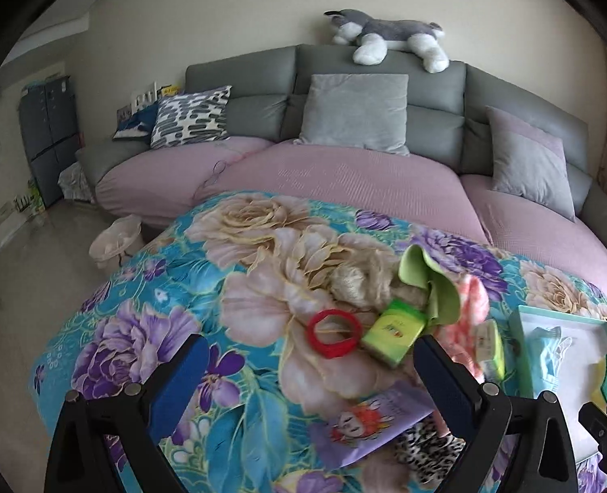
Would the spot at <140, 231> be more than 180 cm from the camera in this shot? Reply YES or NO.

NO

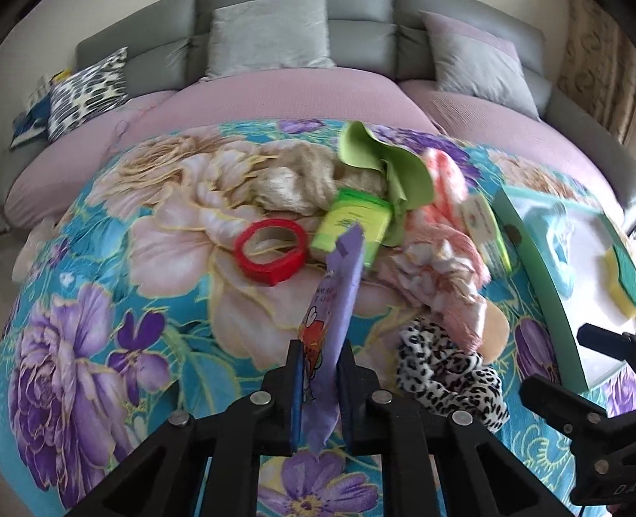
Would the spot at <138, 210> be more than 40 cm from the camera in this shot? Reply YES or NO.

NO

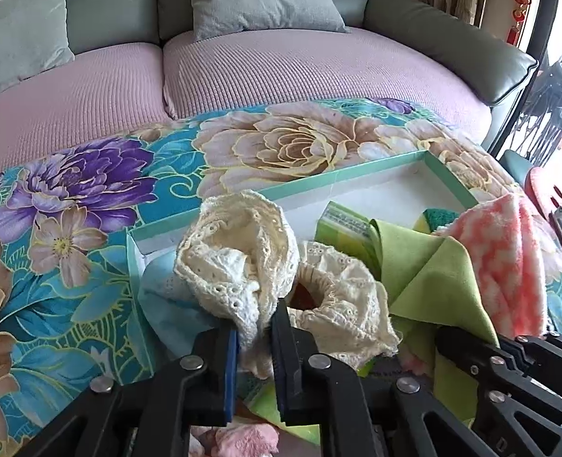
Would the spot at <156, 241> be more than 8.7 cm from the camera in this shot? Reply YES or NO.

YES

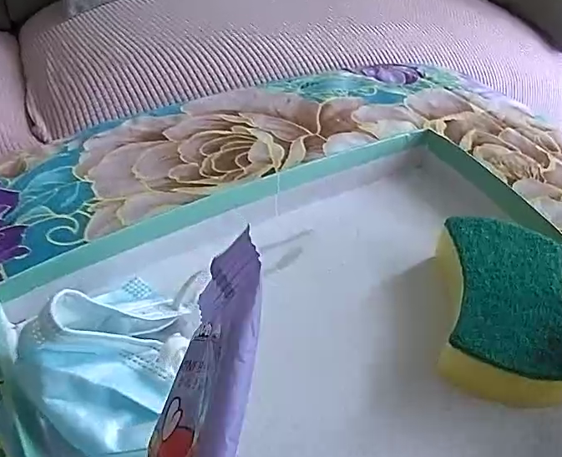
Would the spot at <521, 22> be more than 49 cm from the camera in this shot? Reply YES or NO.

YES

